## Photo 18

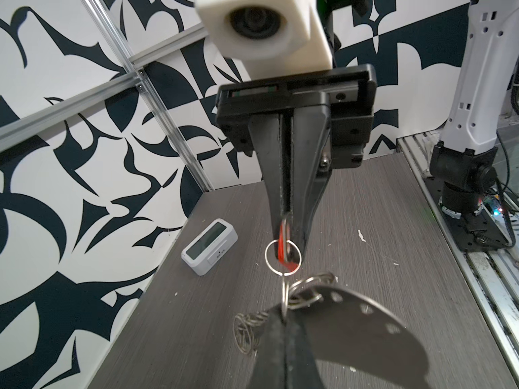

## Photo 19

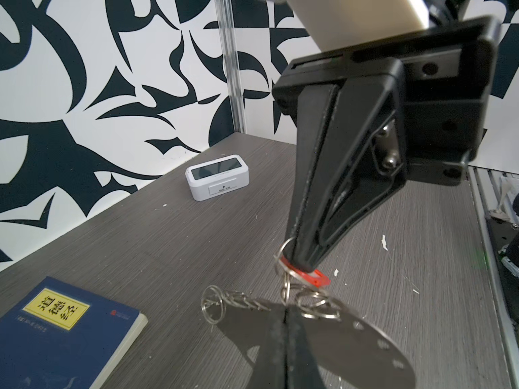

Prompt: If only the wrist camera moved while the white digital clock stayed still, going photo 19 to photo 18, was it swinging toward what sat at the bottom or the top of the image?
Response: the top

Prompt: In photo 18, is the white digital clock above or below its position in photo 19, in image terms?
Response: below

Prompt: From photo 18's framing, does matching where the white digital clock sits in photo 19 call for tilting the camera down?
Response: yes

